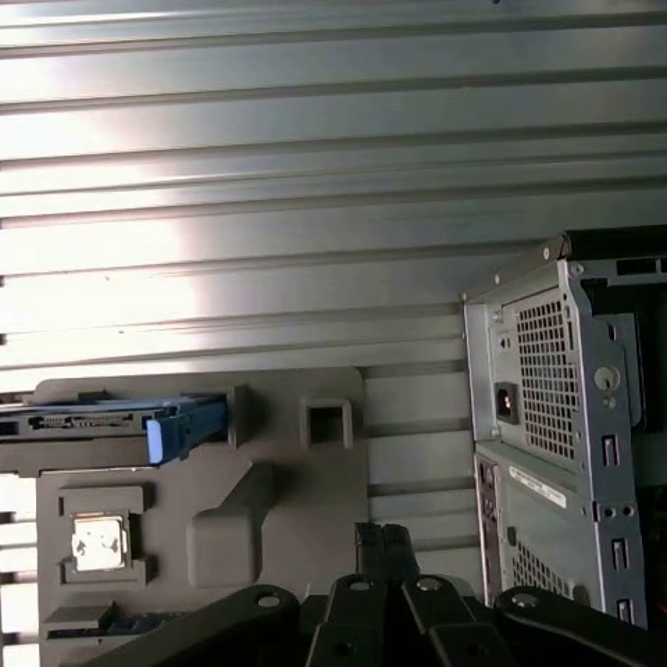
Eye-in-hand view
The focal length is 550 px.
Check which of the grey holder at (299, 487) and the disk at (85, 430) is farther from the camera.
the grey holder
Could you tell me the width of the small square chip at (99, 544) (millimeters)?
approx. 35 mm
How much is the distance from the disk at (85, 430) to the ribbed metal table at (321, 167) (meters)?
approx. 0.241 m
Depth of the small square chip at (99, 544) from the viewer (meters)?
approx. 0.346 m
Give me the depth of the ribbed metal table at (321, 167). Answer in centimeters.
approx. 37.9 cm
